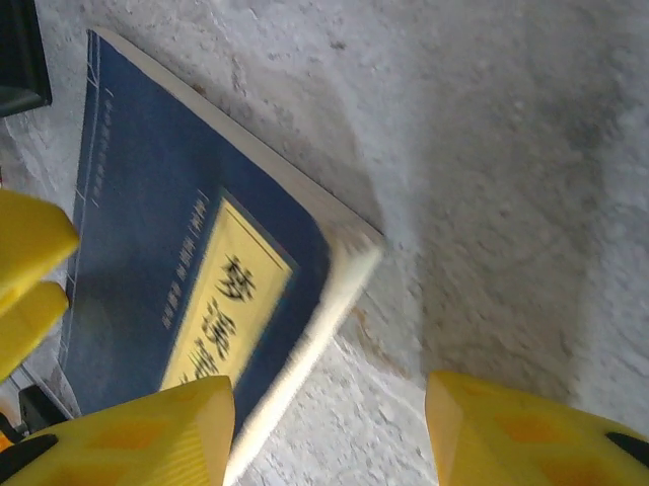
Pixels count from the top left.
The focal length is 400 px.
| end effector centering move for the yellow label @ (244,275) | left 2.3 cm, up 1.9 cm |
| L/R of the navy booklet w.r.t. gripper | left |
| the navy booklet forward distance from tips along the gripper's axis | 3.0 cm |
| TCP to the yellow label @ (244,275) along tool axis | 2.3 cm |
